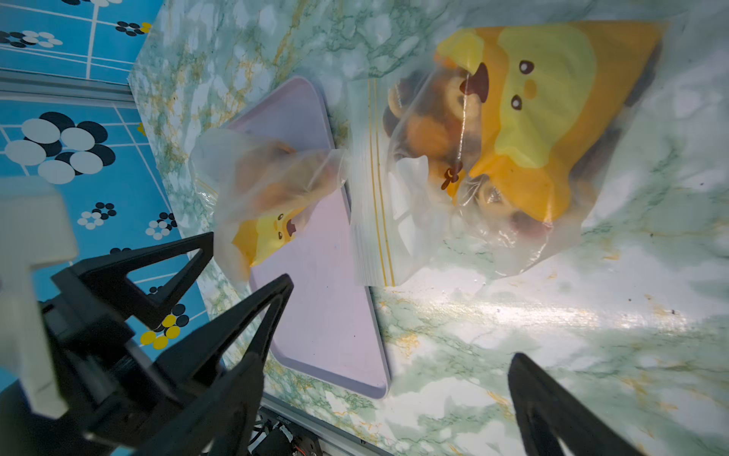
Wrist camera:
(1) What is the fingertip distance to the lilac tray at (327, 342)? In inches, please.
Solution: 11.9 inches.
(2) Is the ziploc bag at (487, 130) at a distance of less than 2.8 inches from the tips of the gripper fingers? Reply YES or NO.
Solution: NO
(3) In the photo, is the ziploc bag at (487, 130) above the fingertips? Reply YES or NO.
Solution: YES.
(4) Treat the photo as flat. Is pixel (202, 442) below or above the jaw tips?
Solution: Below.
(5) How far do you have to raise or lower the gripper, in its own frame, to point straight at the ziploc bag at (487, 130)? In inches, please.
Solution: Up: 2.6 inches.
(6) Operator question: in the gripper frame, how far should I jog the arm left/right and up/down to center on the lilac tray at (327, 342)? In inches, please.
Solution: Left: 3.0 inches; down: 8.7 inches.
